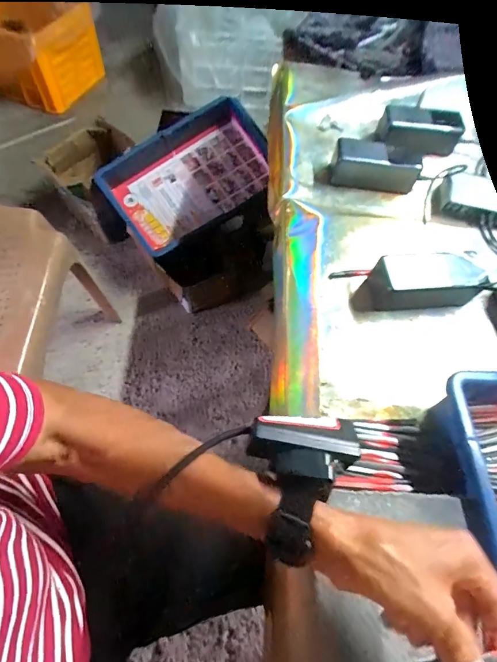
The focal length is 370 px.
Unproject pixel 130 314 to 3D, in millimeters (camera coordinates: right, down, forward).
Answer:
(-322, -46, 1020)

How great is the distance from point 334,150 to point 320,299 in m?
0.283

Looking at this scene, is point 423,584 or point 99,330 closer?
point 423,584

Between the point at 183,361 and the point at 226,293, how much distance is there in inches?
8.75

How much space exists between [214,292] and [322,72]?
22.16 inches

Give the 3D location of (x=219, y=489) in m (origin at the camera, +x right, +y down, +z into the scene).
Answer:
(-0.018, 0.099, 0.233)

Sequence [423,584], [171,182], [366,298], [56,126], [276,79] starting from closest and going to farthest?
[423,584], [366,298], [276,79], [171,182], [56,126]

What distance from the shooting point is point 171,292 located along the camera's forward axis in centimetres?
102.0

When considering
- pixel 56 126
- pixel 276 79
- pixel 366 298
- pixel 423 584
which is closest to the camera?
pixel 423 584

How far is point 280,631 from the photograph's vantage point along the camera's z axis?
0.300 m

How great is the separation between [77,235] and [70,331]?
1.049ft

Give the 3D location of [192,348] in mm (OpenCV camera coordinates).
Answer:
(-149, 47, 1005)

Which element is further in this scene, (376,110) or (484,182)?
(376,110)

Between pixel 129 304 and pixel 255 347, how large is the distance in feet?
1.224

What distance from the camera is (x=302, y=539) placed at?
21.5cm

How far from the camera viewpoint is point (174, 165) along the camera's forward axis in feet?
3.232

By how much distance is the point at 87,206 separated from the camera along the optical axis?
1.013 meters

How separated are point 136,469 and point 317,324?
27.9cm

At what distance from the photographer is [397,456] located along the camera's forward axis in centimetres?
38.5

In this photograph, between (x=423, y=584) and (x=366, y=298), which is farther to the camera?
(x=366, y=298)

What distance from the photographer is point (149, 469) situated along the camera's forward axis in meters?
0.243

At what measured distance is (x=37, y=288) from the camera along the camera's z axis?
1.942ft

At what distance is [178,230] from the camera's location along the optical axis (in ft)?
3.168
